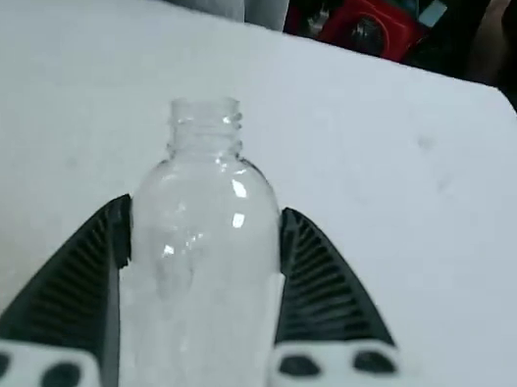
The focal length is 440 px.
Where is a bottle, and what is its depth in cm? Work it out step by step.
Position in the image: (206, 212)
Edges: (131, 248), (278, 248)
Span in pixels = 278 - 131 = 147 px
True span ≈ 4.3 cm
Depth = focal length · true span / span in pixels = 440 · 4.3 / 147 = 12.9 cm
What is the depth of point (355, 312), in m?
0.091
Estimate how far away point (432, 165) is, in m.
0.420
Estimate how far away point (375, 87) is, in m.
0.483
